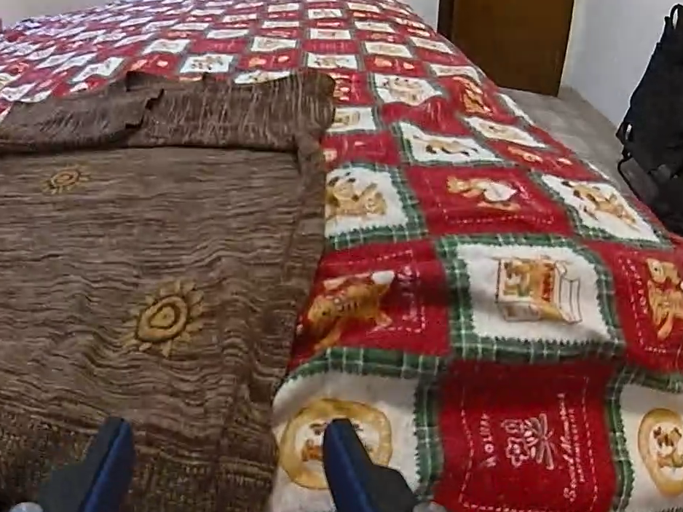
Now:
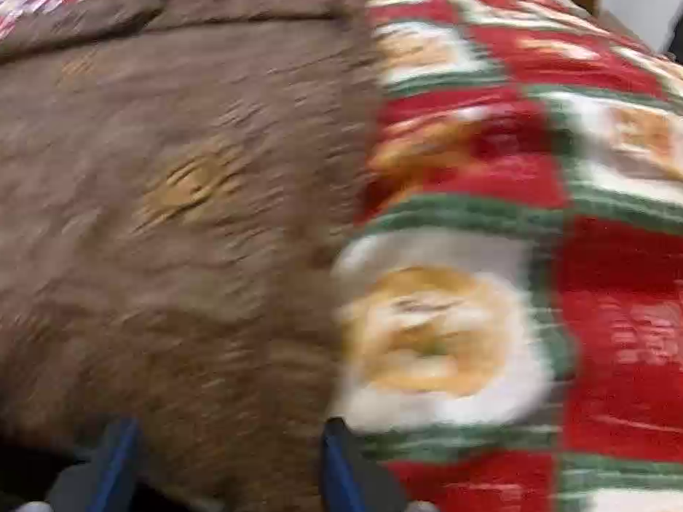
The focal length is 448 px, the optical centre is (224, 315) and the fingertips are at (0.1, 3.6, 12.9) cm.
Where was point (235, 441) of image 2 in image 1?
out of view
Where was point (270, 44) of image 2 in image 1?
[236, 179]
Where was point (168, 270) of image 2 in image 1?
[146, 394]
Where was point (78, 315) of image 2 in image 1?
[79, 426]
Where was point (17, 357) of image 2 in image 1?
[31, 454]
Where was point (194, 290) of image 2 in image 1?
[166, 413]
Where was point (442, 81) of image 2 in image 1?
[370, 236]
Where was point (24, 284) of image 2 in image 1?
[31, 393]
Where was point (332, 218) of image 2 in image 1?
[270, 362]
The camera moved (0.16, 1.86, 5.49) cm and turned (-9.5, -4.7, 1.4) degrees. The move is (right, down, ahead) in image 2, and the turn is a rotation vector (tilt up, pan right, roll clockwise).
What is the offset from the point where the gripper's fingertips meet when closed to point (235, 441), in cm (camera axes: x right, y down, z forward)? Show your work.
Same point in image 1: out of view, so can't triangulate
Estimated depth ~ 11.8 cm
Right of the camera = (x - centre x) * depth / focal length = (235 - 224) * 11.8 / 448 = 0.3 cm
Down from the camera = (y - centre y) * depth / focal length = (441 - 315) * 11.8 / 448 = 3.3 cm
From the fingertips = (right, down, depth) - fingertips = (0.3, 3.3, 11.8) - (0.1, 3.6, 12.9) = (0.2, -0.3, -1.1) cm
Between the fingers? yes
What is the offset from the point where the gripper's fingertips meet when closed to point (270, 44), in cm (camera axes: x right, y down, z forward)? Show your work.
Same point in image 1: (236, 179)
Lens distortion: too large to triangulate
Estimated depth ~ 25.6 cm
Right of the camera ~ 3.1 cm
Down from the camera ~ -17.9 cm
From the fingertips = (right, down, depth) - fingertips = (3.1, -17.9, 25.6) - (0.1, 3.6, 12.9) = (3.0, -21.5, 12.7) cm
Between the fingers? no
